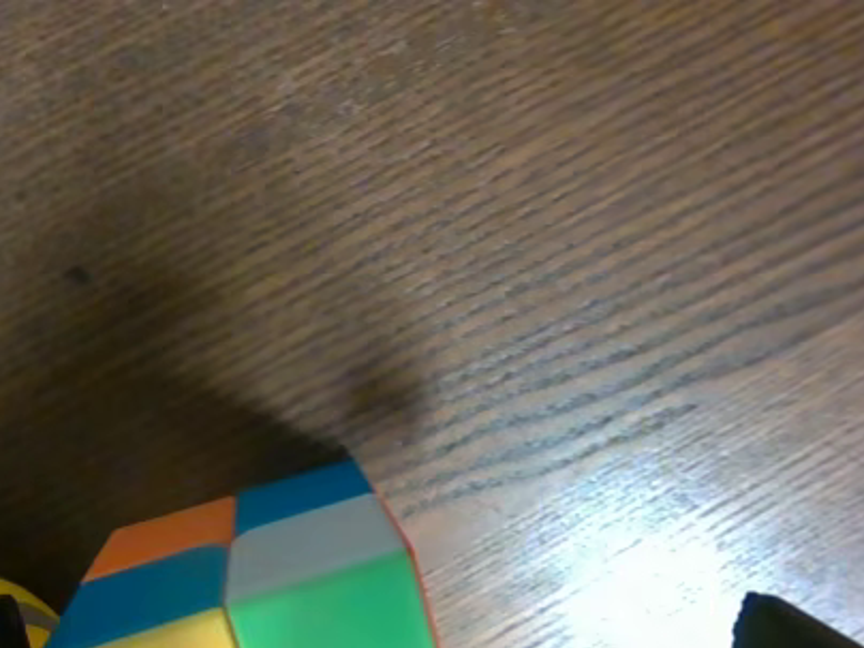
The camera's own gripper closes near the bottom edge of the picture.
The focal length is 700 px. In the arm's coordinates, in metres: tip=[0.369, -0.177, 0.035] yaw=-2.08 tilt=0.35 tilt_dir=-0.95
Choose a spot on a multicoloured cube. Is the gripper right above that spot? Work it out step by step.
Multicoloured cube: at (261, 629)
Where the gripper would land: (360, 637)
Offset right in the image: about -0.013 m
Offset up in the image: about 0.005 m
Image right, in the arm's axes = (cos(yaw), sin(yaw)) = (cos(-2.08), sin(-2.08)) = (-0.487, -0.873)
Image up, in the arm's axes = (-sin(yaw), cos(yaw)) = (0.873, -0.487)
Move = offset right * image right + offset up * image up = -0.013 * (-0.487, -0.873) + 0.005 * (0.873, -0.487) = (0.011, 0.009) m
Goal = tip + move = (0.369, -0.177) + (0.011, 0.009) = (0.380, -0.168) m
Length of the move = sqrt(0.011^2 + 0.009^2) = 0.014 m
Lined up (within 0.02 m)? 0.014 < 0.02, so yes
